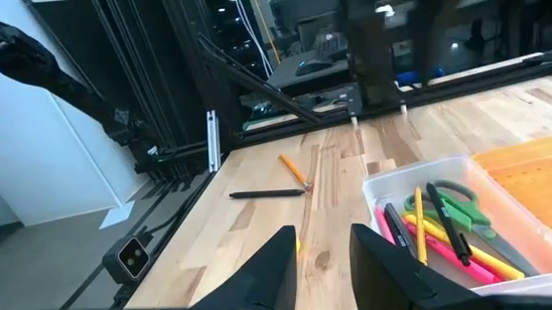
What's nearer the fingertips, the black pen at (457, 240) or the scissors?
The black pen
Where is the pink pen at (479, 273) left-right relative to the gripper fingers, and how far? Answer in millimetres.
149 millimetres right
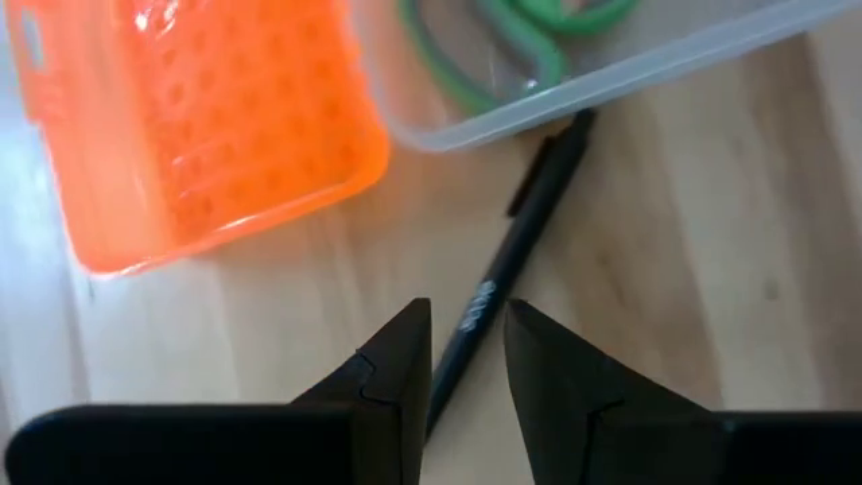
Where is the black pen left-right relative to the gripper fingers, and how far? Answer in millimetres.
29 millimetres right
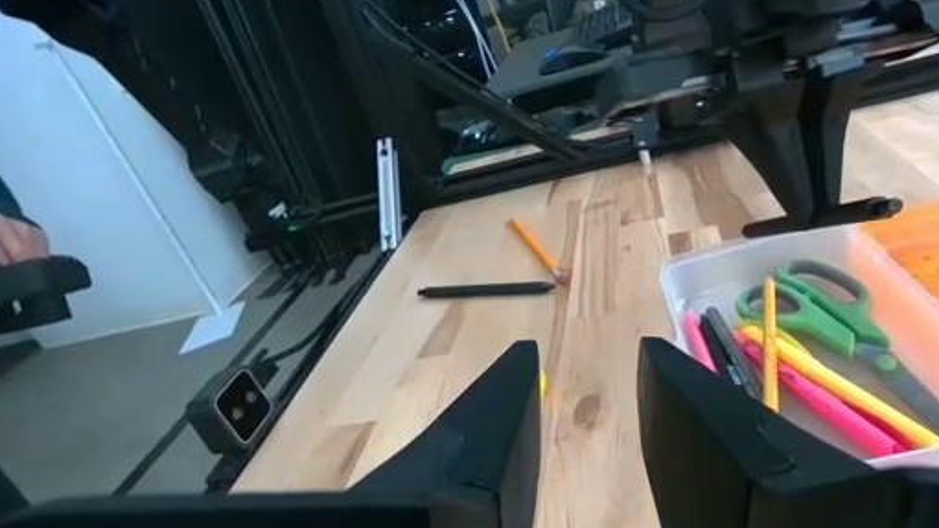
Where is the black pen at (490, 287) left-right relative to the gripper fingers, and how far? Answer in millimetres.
48 millimetres left
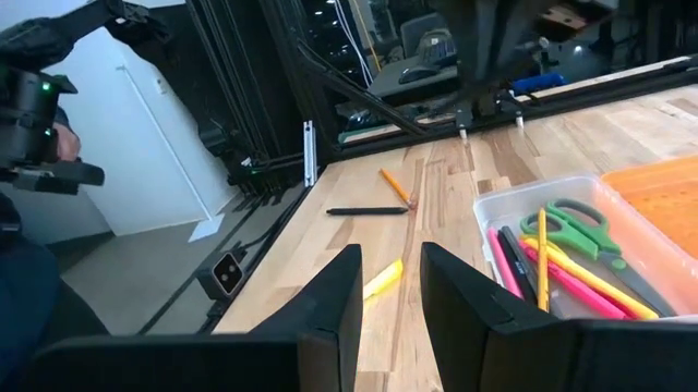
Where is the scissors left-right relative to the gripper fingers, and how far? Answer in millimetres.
203 millimetres right
